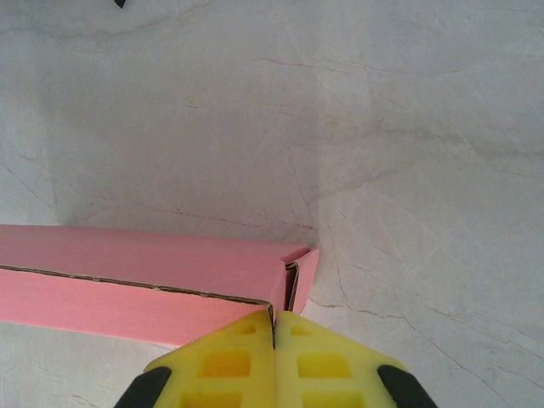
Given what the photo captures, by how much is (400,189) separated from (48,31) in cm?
31.2

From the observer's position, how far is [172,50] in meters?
0.257

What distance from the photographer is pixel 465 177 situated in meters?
0.212

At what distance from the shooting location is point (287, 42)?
0.240 meters

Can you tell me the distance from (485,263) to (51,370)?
12.76 inches

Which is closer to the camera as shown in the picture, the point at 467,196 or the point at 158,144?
the point at 467,196

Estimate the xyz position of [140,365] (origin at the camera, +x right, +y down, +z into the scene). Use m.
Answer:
(-0.094, 0.119, 0.246)

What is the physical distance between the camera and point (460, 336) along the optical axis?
207 millimetres

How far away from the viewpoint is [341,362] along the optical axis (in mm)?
69

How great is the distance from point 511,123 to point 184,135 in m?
0.221

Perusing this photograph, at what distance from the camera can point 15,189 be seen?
0.908 ft

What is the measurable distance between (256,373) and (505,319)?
206 mm

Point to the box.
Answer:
(144,272)

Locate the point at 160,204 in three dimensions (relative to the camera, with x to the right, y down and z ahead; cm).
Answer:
(-8.1, -0.1, 25.1)

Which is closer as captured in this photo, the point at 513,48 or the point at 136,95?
the point at 513,48

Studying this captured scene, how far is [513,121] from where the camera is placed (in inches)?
8.22

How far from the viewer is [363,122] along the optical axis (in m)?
0.226

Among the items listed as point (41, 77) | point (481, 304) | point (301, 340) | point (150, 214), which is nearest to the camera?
point (301, 340)
